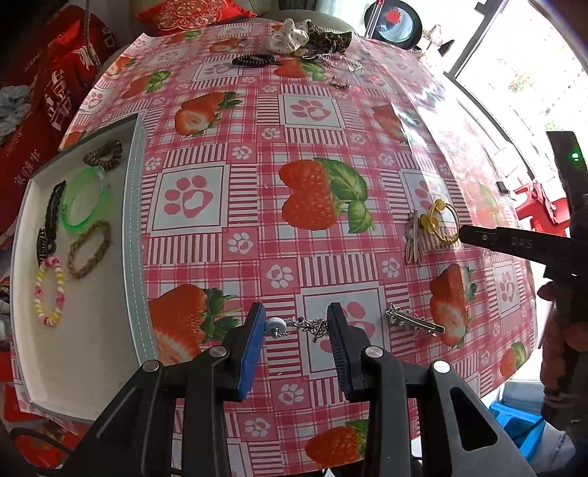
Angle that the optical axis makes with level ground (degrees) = 69
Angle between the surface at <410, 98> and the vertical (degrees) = 90
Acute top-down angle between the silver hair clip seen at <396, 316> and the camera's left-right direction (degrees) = 24
